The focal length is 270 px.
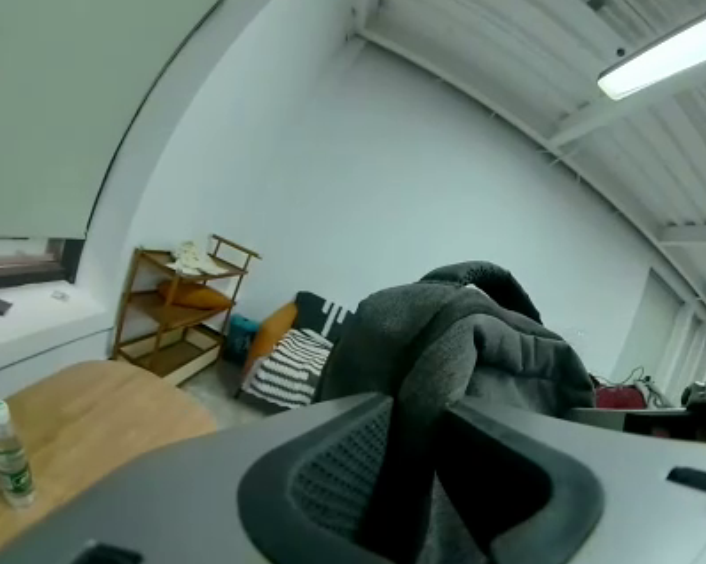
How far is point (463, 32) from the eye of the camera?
161.1cm

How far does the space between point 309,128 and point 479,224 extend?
178.4 cm

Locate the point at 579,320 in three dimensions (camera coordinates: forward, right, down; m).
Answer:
(2.333, 2.490, 0.475)

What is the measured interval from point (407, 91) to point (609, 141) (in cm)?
205.3

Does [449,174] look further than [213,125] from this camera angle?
Yes

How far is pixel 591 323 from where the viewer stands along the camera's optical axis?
2331mm

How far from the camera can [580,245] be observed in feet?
7.406

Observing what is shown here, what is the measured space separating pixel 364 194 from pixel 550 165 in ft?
6.619

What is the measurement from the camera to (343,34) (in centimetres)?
190.1

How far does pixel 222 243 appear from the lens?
204.5cm

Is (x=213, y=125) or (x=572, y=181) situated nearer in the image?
(x=213, y=125)

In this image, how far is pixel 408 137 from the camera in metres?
2.209

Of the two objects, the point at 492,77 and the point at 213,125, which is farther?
the point at 492,77

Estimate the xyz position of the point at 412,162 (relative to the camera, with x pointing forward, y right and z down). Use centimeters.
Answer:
(223.1, 50.1, -107.8)

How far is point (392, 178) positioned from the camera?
7.375 ft

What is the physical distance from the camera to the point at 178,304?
1522 millimetres

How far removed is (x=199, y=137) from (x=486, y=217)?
230.4 centimetres
